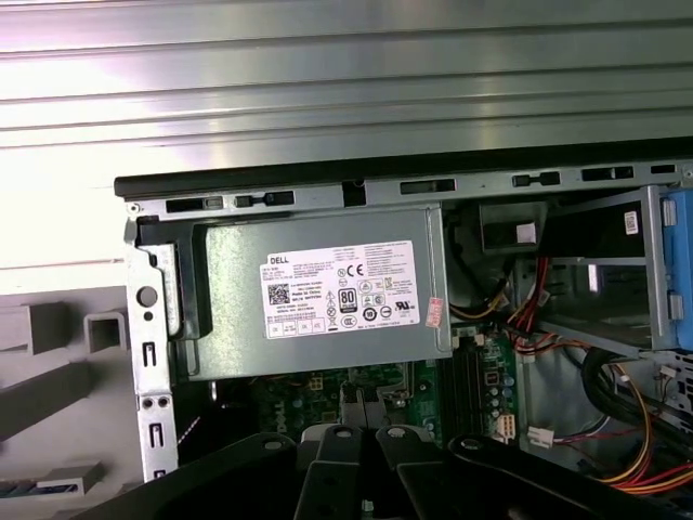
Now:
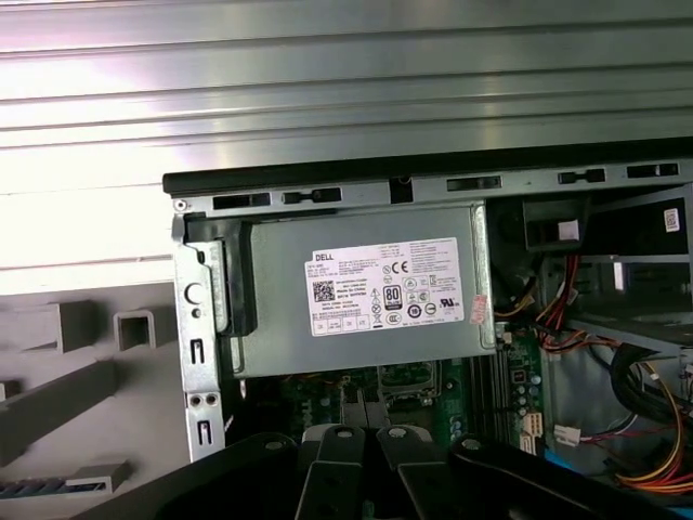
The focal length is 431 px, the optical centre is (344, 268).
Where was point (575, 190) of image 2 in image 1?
[529, 193]
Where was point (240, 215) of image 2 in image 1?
[193, 218]
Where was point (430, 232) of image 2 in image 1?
[385, 235]
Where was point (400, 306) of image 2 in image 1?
[355, 308]
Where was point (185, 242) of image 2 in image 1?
[137, 245]
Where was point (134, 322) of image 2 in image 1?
[107, 324]
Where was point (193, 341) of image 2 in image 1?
[145, 344]
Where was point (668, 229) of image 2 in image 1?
[628, 231]
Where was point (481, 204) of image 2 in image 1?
[437, 207]
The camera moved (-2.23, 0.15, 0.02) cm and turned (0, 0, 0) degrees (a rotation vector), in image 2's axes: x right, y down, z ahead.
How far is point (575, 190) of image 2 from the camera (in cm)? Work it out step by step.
Match in image 1: (529, 193)
Lens distortion: small
Corrected for the turn = (529, 193) rotated by (0, 0, 0) degrees = (529, 193)
Parallax in x = 529 - 575 = -46 px
Pixels from centre = 529 - 344 = 185 px
Depth = (focal length · move right - pixels from centre · move ahead) / parallax = (431 · (-2.23) - 185 · 0.02) / (-46) = (-961.13 - 3.7) / (-46) = -964.83 / (-46) = 21.0 cm
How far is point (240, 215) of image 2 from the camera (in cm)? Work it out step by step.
Match in image 1: (193, 218)
Lens distortion: small
Corrected for the turn = (193, 218) rotated by (0, 0, 0) degrees = (193, 218)
Parallax in x = 193 - 240 = -47 px
Pixels from centre = 193 - 344 = -151 px
Depth = (focal length · move right - pixels from centre · move ahead) / parallax = (431 · (-2.23) - (-151) · 0.02) / (-47) = (-961.13 - (-3.02)) / (-47) = -958.11 / (-47) = 20.4 cm
